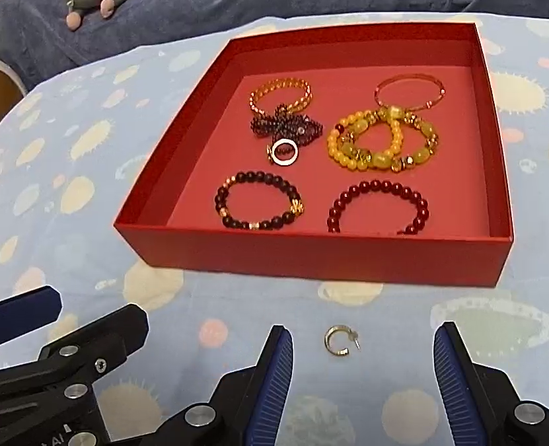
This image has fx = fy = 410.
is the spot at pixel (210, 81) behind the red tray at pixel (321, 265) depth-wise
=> Yes
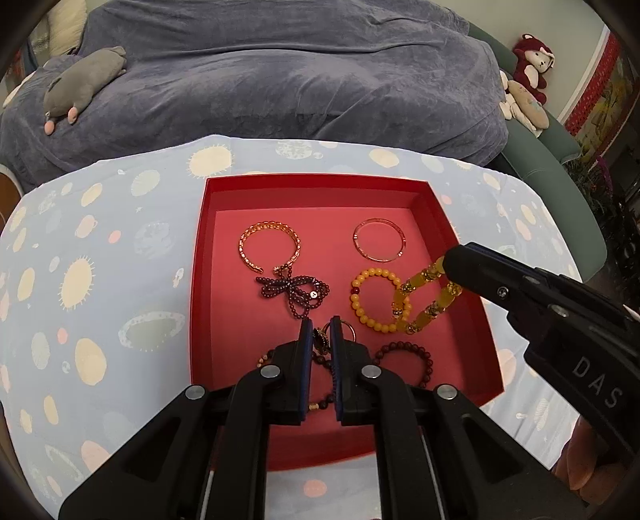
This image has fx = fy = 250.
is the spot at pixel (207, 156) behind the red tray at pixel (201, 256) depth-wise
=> Yes
